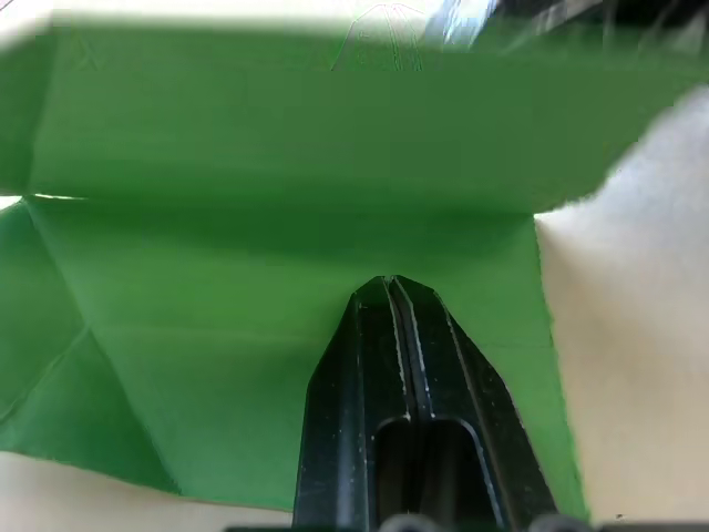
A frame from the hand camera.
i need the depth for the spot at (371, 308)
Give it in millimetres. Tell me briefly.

Close to 75 mm.

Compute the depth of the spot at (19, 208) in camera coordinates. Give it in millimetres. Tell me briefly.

Roughly 108 mm from the viewpoint.

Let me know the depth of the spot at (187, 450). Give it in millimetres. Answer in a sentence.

The camera is 86 mm from the spot at (187, 450).

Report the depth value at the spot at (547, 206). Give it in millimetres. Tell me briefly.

Close to 106 mm.

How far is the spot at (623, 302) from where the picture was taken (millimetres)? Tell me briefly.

Looks like 101 mm.

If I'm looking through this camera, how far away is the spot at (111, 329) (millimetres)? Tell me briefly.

95 mm, roughly.

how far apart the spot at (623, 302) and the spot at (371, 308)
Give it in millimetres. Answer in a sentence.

That's roughly 66 mm.

